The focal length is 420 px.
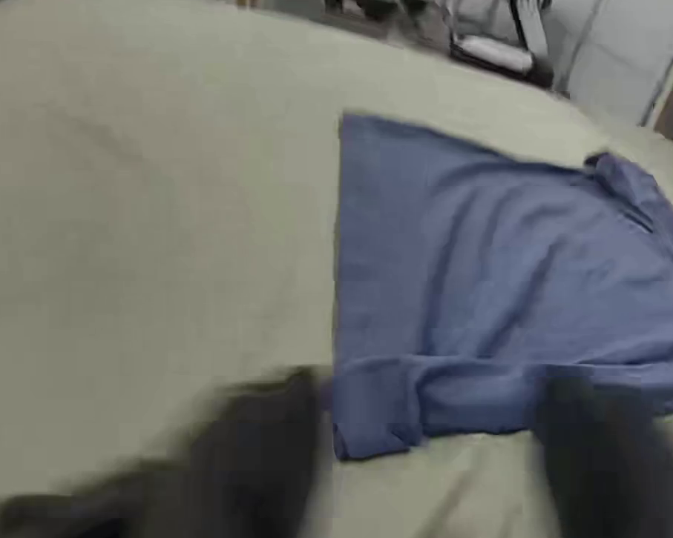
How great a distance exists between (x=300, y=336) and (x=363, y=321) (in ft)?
0.158

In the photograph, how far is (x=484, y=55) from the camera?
2.250 metres

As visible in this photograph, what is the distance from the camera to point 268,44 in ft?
2.628

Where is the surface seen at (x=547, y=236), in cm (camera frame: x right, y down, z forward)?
(24.5, -3.2, 45.1)

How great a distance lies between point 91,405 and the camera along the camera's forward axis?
227 mm

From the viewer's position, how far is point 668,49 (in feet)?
6.329

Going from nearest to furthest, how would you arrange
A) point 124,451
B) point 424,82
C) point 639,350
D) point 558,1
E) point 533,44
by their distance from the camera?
point 124,451
point 639,350
point 424,82
point 533,44
point 558,1

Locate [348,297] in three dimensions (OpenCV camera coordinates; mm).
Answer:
(9, 23, 335)

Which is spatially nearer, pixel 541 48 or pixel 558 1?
pixel 541 48

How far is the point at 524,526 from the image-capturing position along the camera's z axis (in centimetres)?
21.9

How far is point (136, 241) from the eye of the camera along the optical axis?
333 millimetres

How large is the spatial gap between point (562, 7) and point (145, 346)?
422.2 centimetres

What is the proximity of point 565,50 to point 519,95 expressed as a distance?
2.845 metres

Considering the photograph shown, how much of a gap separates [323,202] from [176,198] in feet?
0.483

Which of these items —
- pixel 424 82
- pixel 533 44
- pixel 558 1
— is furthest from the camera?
pixel 558 1

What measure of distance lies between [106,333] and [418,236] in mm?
288

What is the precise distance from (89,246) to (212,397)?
0.544ft

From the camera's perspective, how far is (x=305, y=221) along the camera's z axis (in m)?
0.400

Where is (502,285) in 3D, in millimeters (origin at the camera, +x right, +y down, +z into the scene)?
(154, 19, 375)

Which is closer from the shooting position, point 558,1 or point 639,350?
point 639,350

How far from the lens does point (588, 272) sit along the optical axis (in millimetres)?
417

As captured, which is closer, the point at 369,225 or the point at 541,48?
the point at 369,225

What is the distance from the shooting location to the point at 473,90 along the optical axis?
2.970ft
